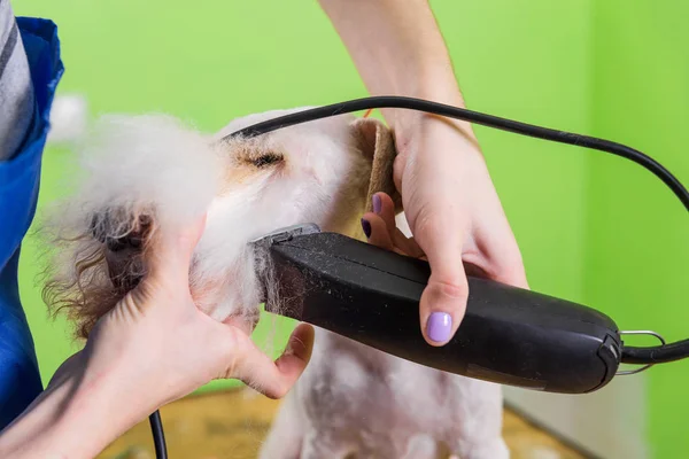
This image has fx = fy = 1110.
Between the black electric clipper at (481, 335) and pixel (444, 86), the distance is eighteen centimetres.
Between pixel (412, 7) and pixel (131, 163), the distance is twenty-two centimetres.
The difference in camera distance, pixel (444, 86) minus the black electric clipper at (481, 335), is twelve centimetres.
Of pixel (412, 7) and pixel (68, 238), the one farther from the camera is pixel (412, 7).
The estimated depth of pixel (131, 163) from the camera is fifty centimetres.
